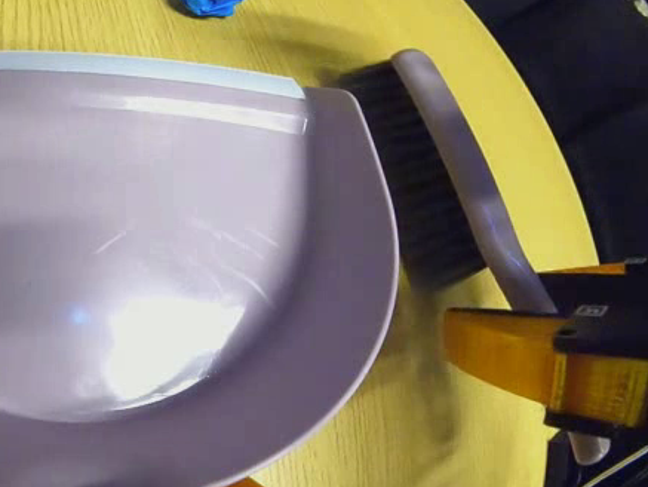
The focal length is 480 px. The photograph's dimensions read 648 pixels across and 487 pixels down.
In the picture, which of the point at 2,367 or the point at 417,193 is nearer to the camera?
the point at 2,367

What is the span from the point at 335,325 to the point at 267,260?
0.036 meters

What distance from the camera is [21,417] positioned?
10.6 cm

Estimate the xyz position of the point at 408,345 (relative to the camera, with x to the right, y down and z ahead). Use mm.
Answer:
(47, 56, 242)

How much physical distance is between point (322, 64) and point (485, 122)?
0.197 m

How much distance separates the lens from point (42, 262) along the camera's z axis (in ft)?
0.406

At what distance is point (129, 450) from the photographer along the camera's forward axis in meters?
0.108

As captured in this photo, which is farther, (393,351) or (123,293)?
(393,351)

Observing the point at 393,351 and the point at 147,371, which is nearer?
the point at 147,371

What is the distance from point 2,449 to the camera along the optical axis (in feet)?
0.294

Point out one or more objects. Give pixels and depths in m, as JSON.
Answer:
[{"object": "glossy lilac plastic dustpan", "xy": [71, 250], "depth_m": 0.130}]

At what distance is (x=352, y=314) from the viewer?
0.152 m

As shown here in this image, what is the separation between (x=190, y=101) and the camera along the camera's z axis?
0.515 feet

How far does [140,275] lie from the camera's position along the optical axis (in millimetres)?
141

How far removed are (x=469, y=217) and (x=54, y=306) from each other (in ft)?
0.626

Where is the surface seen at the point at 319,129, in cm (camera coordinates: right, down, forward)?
(0.1, -4.9, 18.4)

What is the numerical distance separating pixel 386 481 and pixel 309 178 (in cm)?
16.6

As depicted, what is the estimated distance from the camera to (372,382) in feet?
0.721
